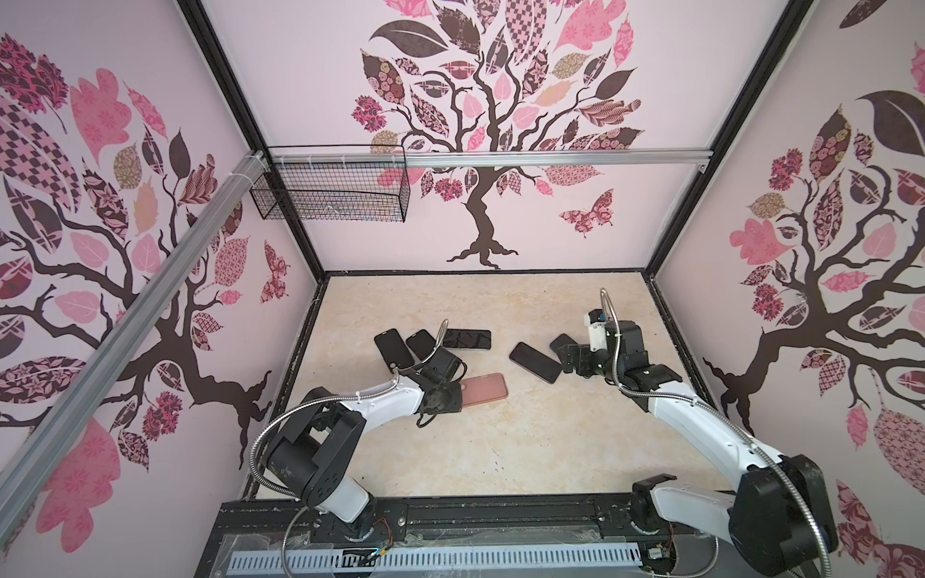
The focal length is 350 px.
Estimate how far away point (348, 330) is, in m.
1.081
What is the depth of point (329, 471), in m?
0.456
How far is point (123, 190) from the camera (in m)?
0.565
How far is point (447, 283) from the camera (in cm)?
120.9
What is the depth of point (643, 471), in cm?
81.8
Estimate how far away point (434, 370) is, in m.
0.734
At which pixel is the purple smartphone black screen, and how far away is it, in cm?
(538, 362), 100.6 cm
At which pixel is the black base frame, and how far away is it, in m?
(605, 519), 0.748 m
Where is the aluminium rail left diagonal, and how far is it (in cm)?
(198, 247), 67.4 cm
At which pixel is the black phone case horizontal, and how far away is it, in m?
(484, 339), 1.060 m
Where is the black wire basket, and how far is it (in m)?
(308, 182), 0.968 m
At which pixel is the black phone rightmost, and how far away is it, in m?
(562, 340), 1.053 m
